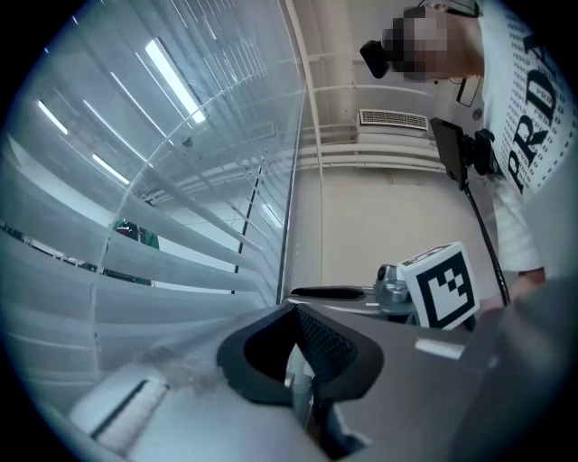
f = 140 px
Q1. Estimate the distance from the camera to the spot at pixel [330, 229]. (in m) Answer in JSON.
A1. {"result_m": 1.54}

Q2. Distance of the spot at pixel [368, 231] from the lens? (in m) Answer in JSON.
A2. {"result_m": 1.46}

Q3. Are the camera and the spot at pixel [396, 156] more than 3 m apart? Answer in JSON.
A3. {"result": false}

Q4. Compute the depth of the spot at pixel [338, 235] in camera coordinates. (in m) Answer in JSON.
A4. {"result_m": 1.50}

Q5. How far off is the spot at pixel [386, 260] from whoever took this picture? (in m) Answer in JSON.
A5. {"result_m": 1.31}

